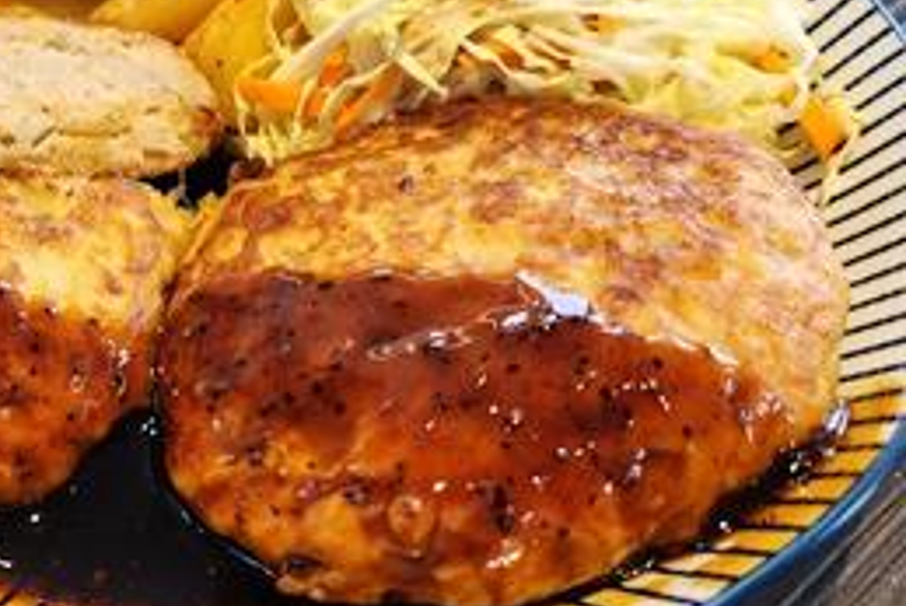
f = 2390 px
Operator: Please give distance of the hamburg steak patty located at x=494, y=352 from the shredded cabbage located at x=522, y=1.
A: 11.9 centimeters B: 6.9 centimeters
Robot: A
Operator: How big is the hamburg steak patty located at x=494, y=352 along its longest side?
A: 10.6 centimeters B: 5.8 centimeters
Robot: A
Operator: Depth estimate for the hamburg steak patty located at x=494, y=352, please.
A: 36.3 centimeters B: 144.5 centimeters C: 288.5 centimeters D: 72.4 centimeters
Robot: A
Operator: How far into the scene is the shredded cabbage located at x=522, y=1, counting from the camera?
A: 85.4 centimeters B: 289.0 centimeters C: 157.1 centimeters D: 46.4 centimeters
Robot: D
